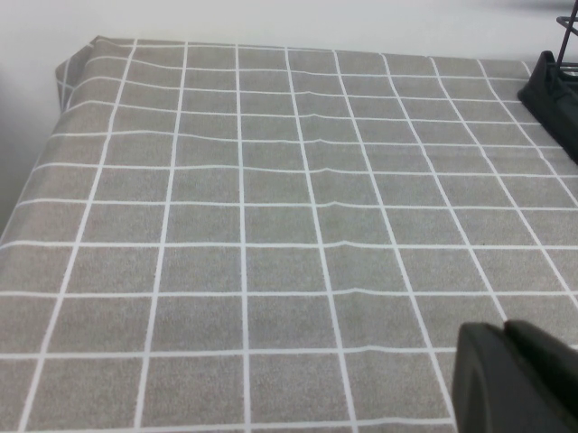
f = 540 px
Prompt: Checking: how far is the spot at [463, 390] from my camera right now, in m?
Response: 0.106 meters

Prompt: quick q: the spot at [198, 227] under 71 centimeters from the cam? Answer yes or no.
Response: yes

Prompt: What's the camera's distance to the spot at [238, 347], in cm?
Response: 27.2 centimeters

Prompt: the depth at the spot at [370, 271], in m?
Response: 0.322 meters

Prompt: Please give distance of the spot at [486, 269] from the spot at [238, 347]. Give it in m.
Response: 0.162 meters

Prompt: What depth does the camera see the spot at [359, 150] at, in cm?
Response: 41.9 centimeters

